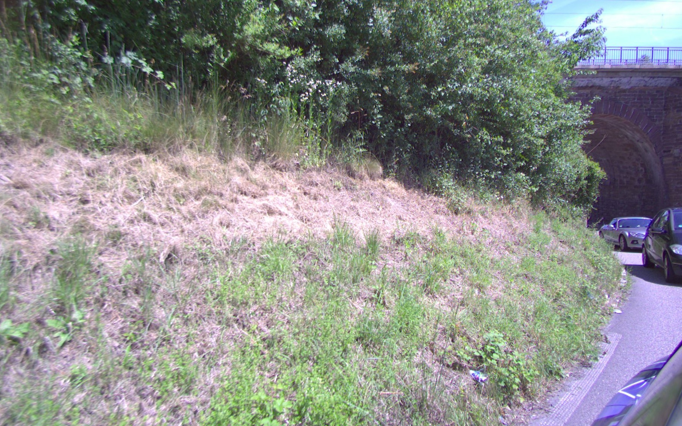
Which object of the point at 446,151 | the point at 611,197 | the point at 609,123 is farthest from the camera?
the point at 611,197

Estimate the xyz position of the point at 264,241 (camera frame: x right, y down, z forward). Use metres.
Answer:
(-0.62, 0.22, 2.97)

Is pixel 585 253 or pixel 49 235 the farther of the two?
pixel 585 253

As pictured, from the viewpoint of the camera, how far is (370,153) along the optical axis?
6.20m

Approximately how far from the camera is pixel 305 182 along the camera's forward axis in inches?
175

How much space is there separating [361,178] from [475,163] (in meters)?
3.05

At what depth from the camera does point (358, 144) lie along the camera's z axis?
5.86 meters

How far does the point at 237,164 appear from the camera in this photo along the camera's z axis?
387 cm

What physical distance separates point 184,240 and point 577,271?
586 centimetres

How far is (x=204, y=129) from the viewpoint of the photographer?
12.9ft

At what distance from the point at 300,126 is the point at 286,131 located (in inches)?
13.5

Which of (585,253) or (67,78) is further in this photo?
(585,253)

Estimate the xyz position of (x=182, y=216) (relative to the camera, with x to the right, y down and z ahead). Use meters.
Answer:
(-1.22, 0.02, 2.84)

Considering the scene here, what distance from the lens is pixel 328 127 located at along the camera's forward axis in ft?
17.8

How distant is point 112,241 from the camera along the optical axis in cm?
244

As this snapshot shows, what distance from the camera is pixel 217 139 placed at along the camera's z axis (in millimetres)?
4051

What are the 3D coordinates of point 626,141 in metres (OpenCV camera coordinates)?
(19.14, -4.59, 25.28)

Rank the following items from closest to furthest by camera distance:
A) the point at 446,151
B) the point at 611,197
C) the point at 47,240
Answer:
1. the point at 47,240
2. the point at 446,151
3. the point at 611,197

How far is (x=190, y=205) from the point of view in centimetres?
308

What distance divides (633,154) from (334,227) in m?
29.7

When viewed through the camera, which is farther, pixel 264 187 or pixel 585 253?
pixel 585 253

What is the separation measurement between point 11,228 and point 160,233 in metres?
0.81

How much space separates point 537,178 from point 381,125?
17.6 ft
